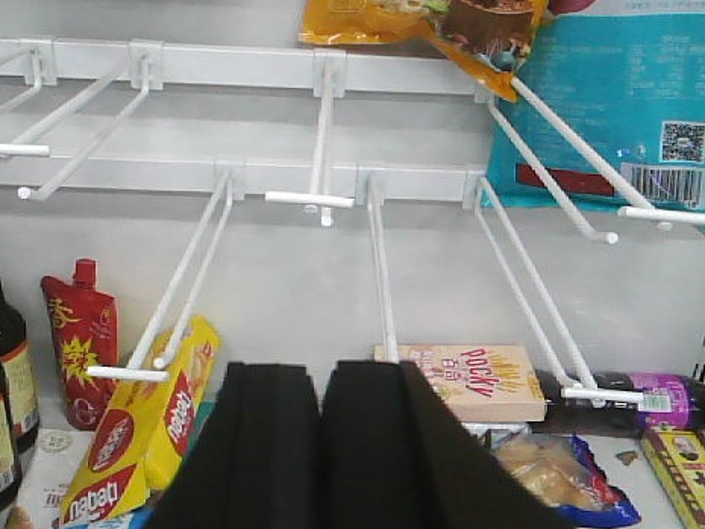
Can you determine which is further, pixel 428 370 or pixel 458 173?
pixel 428 370

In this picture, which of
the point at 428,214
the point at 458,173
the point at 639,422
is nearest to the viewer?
the point at 458,173

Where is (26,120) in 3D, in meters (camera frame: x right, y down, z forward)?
(-0.281, -0.124, 0.627)

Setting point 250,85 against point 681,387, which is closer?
point 250,85

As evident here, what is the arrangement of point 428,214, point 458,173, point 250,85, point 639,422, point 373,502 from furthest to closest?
point 639,422 > point 428,214 > point 458,173 > point 250,85 > point 373,502

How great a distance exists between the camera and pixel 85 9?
0.588 m

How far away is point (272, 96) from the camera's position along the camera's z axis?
63.4 centimetres

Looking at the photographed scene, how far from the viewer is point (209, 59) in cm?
59.2

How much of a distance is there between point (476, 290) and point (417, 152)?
0.161 meters

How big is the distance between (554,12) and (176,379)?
42.2cm

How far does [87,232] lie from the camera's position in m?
0.691

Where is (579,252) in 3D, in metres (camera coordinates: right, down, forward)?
(0.217, -0.012, 0.730)

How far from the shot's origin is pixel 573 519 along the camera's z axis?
0.633 m

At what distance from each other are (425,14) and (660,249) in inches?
13.91

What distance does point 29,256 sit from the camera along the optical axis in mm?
700

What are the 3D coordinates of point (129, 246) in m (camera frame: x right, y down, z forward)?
(-0.212, -0.017, 0.701)

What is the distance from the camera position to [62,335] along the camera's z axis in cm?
69.9

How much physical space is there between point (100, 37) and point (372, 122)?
0.238 metres

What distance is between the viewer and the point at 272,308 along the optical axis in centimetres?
74.3

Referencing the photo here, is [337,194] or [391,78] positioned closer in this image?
[391,78]

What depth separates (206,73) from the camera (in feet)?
1.958

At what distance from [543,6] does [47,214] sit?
1.527ft

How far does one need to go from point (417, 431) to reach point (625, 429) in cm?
72.6
